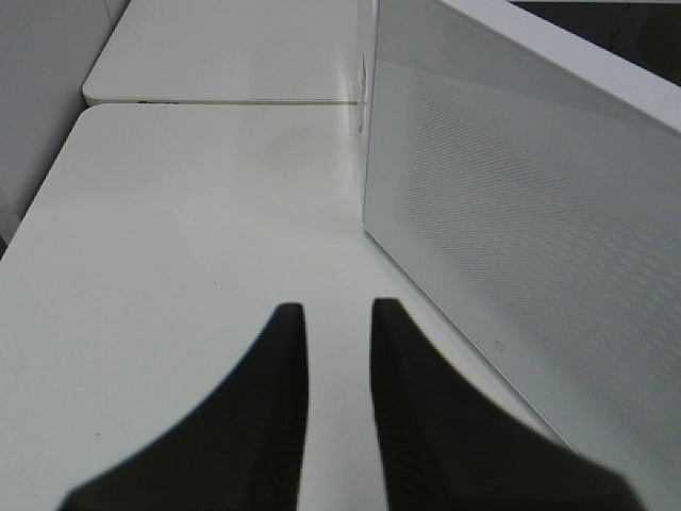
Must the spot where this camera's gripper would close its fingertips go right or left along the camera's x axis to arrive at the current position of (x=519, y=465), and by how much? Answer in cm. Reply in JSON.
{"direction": "right", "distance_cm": 2.1}

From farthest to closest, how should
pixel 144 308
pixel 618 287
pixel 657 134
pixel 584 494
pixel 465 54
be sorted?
pixel 144 308 → pixel 465 54 → pixel 618 287 → pixel 657 134 → pixel 584 494

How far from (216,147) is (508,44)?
41.4 cm

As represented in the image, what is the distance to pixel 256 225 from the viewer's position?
529mm

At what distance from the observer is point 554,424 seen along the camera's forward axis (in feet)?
1.249

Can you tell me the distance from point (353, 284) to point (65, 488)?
26.3 cm

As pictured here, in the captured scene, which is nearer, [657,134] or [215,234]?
[657,134]

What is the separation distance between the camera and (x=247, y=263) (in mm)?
494

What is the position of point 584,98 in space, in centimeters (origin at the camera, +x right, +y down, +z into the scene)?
(11.8, -6.4, 25.5)

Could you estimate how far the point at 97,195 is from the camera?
55.9 cm

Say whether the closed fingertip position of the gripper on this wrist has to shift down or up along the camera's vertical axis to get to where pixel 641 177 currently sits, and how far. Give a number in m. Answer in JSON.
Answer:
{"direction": "up", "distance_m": 0.057}

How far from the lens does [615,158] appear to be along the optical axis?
0.836ft

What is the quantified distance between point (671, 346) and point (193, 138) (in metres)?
0.526

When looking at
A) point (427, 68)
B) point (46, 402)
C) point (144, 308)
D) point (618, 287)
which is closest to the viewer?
point (618, 287)

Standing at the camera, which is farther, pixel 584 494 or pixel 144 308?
pixel 144 308

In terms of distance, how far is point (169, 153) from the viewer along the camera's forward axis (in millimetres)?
610

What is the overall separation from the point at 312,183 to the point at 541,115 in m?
0.325

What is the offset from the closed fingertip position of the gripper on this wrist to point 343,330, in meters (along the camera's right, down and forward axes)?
(0.004, 0.051, 0.322)

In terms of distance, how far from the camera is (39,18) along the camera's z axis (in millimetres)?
602

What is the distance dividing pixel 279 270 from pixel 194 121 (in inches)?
10.65

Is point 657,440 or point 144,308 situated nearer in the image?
point 657,440

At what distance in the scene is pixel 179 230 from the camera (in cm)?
52.4

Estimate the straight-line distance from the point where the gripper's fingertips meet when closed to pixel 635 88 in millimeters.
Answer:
207

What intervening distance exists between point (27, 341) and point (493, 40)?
416 millimetres

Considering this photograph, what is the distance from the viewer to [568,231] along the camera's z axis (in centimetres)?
29.7

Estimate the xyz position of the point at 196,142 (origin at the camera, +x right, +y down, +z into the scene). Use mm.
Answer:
(-169, -107, 626)

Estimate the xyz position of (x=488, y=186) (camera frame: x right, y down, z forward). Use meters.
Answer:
(0.097, -0.029, 0.339)
